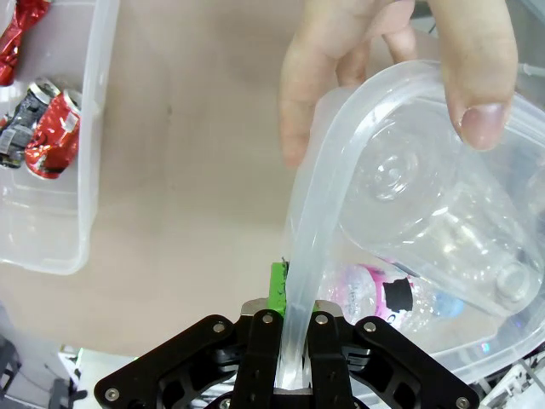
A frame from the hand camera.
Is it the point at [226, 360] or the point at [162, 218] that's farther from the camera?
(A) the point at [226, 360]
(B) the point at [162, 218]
B
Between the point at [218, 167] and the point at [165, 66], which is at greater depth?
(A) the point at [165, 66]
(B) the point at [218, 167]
B
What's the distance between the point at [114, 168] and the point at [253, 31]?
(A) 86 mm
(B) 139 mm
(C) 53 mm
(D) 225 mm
D
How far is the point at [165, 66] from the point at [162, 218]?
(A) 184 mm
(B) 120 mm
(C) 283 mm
A
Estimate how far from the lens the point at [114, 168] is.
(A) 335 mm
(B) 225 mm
A
